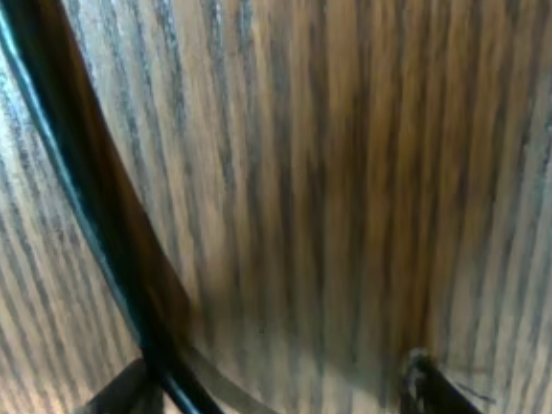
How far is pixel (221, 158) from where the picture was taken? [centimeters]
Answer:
Roughly 7.5 cm from the viewpoint.
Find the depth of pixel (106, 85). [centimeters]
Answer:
Around 7.0 cm.
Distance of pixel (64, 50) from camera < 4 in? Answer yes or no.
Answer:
yes
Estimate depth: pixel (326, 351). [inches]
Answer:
That's 3.7 in.
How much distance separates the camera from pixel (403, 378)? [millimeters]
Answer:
I'd estimate 91 mm.
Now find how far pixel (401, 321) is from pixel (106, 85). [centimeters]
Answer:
Roughly 5.1 cm in a straight line.
